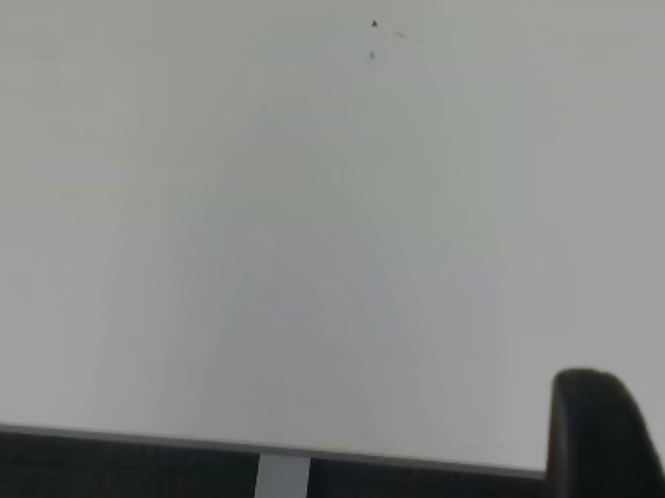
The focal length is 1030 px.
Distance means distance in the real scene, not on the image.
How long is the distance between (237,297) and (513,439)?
0.148 m

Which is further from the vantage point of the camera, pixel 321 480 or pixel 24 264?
pixel 321 480

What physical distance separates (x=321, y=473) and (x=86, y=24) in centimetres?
87.2

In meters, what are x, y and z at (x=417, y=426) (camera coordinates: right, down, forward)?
(0.039, 0.082, 0.478)

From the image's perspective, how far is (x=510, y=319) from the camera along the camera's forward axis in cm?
49.5

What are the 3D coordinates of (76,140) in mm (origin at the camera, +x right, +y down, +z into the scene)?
(-133, -57, 545)

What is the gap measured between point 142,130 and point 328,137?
9.8 cm

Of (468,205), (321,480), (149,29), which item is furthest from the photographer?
(321,480)

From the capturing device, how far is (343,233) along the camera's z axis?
0.517 meters

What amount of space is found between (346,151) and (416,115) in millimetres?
42

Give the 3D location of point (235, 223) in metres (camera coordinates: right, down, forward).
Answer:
(-0.049, -0.013, 0.522)

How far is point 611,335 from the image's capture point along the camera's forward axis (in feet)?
1.606

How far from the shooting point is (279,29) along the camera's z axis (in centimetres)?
56.5

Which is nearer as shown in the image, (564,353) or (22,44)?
(564,353)

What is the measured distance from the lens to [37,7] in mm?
578

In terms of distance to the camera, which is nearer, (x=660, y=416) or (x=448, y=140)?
(x=660, y=416)

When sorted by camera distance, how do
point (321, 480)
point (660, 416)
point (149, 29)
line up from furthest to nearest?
point (321, 480) → point (149, 29) → point (660, 416)

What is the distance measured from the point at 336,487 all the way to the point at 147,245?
86.6 cm

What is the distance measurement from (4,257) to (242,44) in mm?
167

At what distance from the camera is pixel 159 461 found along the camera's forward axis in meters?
1.346

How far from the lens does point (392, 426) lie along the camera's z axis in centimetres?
47.9

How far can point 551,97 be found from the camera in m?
0.540

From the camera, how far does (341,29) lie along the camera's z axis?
0.563 metres
